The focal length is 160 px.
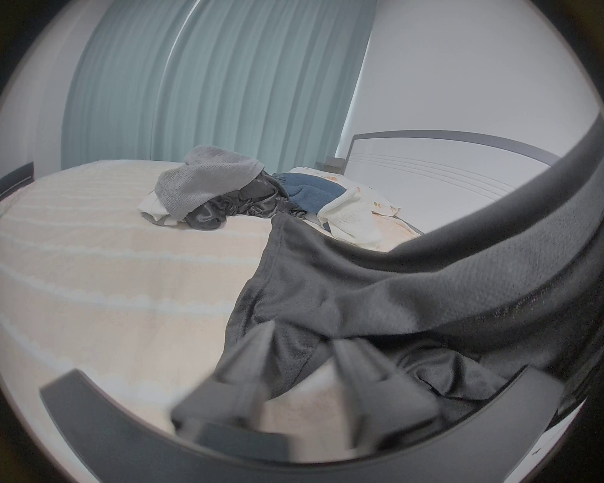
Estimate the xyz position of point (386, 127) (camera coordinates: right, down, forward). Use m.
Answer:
(0.511, -0.679, 0.781)

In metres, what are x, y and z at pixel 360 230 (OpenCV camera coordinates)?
(0.120, -0.021, 0.315)

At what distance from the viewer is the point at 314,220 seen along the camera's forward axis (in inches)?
15.61

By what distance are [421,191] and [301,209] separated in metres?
0.54

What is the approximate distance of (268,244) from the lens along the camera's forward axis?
8.36 inches

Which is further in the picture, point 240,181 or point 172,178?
point 240,181

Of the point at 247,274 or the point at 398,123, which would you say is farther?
the point at 398,123

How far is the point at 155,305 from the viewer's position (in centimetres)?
11.1

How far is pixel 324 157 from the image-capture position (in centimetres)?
149.2

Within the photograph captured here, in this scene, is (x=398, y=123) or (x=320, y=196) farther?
(x=398, y=123)

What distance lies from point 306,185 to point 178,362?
374 millimetres

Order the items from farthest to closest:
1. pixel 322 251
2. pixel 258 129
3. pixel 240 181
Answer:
pixel 258 129, pixel 240 181, pixel 322 251

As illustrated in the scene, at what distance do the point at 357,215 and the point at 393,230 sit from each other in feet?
1.12

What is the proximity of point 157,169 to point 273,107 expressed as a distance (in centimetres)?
104.1

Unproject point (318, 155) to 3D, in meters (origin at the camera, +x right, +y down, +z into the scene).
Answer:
(0.173, -0.833, 1.467)

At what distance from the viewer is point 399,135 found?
0.67 meters

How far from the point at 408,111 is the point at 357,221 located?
837 millimetres

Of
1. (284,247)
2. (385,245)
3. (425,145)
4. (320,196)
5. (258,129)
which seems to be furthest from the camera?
(258,129)

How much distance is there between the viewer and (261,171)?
33.2cm

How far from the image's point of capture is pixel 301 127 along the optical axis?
1.28 m

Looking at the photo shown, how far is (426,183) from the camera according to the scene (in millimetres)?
536

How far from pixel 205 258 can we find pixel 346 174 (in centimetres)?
118.9

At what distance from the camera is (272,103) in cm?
110.1
